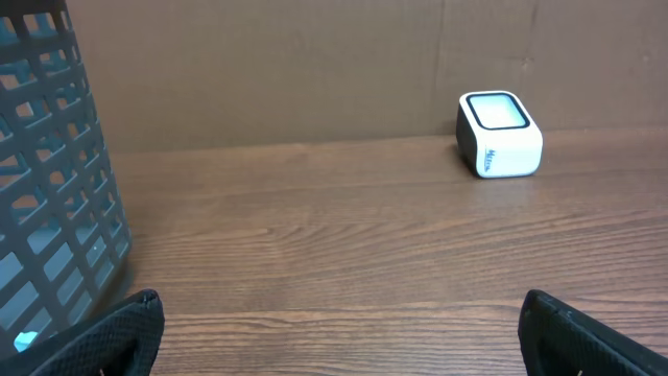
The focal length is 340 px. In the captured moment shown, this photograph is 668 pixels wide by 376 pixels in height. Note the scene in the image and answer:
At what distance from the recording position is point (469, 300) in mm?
298

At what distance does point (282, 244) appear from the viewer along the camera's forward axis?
1.237ft

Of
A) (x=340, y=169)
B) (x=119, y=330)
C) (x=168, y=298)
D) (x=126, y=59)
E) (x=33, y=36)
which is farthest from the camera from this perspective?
(x=126, y=59)

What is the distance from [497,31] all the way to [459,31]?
0.060 meters

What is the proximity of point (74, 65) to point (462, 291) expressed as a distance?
373 millimetres

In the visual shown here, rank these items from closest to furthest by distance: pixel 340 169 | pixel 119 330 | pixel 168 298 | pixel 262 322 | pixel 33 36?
pixel 119 330, pixel 33 36, pixel 262 322, pixel 168 298, pixel 340 169

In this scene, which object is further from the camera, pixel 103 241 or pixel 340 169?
pixel 340 169

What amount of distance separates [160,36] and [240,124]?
0.620 feet

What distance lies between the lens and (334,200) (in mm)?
450

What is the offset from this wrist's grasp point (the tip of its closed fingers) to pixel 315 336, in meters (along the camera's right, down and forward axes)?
(-0.015, 0.087, 0.181)

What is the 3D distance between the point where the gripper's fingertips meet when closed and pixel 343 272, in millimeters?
247

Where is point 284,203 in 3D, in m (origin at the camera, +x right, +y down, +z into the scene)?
(-0.068, 0.019, 0.452)

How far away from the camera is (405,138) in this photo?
61.4cm

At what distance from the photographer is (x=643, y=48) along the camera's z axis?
0.546 m

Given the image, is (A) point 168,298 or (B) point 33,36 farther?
(A) point 168,298

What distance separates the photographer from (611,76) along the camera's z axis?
1.864 ft

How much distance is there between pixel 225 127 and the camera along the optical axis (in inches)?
24.68

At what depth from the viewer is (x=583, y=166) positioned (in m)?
0.490

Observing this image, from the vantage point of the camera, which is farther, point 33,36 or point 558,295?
point 558,295

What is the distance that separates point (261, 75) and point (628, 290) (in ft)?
1.826

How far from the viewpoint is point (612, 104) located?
0.590 metres

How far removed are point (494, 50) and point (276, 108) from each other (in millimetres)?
380

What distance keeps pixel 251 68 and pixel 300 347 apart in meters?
0.465

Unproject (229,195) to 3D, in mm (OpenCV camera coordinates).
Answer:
(-149, 10, 476)

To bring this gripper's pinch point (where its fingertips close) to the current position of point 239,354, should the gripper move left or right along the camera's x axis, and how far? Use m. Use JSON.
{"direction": "left", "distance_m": 0.075}

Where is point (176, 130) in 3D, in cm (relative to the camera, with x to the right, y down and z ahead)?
(-29.6, -11.0, 63.1)

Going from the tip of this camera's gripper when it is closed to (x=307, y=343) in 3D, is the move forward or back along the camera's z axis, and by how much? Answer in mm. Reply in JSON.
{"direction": "forward", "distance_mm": 177}
